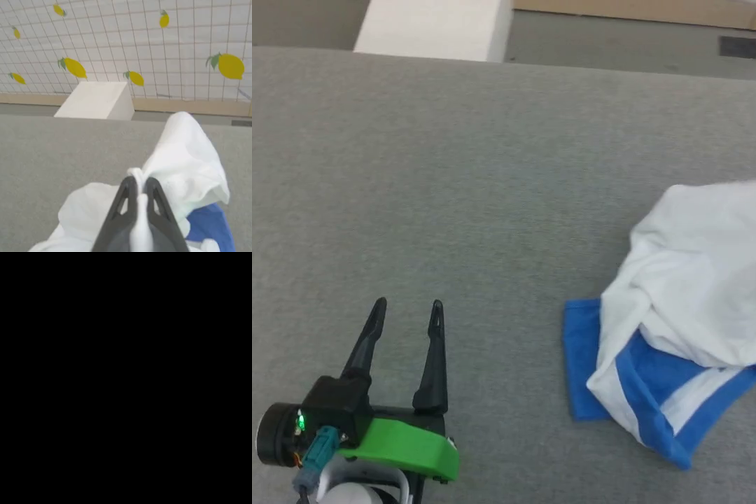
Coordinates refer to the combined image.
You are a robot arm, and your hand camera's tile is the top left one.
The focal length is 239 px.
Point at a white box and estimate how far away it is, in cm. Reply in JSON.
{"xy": [98, 100], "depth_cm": 88.1}
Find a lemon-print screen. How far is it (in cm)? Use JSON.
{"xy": [136, 35], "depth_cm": 77.1}
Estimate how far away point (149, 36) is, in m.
0.761
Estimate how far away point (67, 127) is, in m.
0.466
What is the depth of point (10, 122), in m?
0.524
